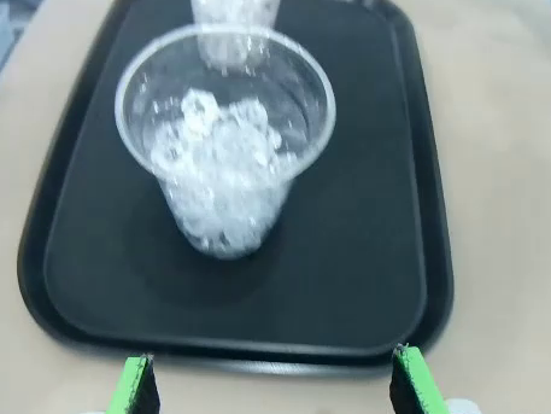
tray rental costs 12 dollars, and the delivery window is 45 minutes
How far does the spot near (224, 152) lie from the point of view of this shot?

About 21.2 centimetres

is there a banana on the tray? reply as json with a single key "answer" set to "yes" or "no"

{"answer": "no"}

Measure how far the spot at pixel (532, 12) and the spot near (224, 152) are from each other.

About 44.8 centimetres

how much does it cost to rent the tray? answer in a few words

12 dollars

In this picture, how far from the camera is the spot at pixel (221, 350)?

About 22.8 centimetres

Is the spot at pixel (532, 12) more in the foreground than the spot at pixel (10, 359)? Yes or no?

No

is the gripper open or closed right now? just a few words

open, fingers spread apart

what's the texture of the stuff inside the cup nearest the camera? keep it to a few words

lumpy and chunky, like ice

